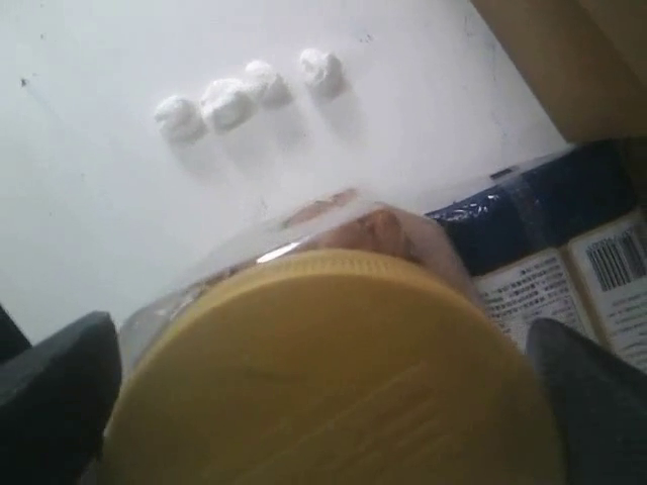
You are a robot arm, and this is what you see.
A straight line from the surface at (18, 88) to the surface at (598, 358) would be 261mm long.
The surface at (523, 314) appears at a camera distance of 245mm.
Looking at the surface at (531, 297) and the surface at (51, 346), the camera sits closer to the surface at (51, 346).
